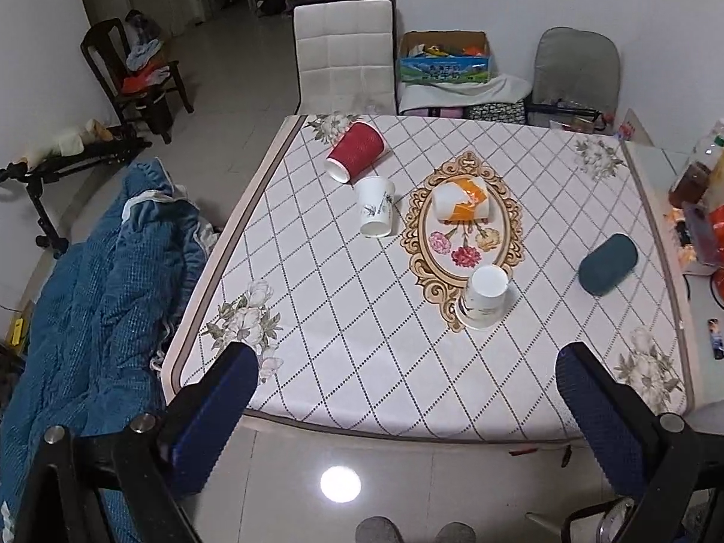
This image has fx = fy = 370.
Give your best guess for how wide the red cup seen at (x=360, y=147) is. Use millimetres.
83 mm.

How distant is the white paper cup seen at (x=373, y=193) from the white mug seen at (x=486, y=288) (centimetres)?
30.2 cm.

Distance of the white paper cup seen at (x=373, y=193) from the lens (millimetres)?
702 mm.

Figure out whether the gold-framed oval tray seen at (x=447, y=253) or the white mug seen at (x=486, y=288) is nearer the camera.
The white mug.

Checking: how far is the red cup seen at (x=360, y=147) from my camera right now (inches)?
29.8 in.

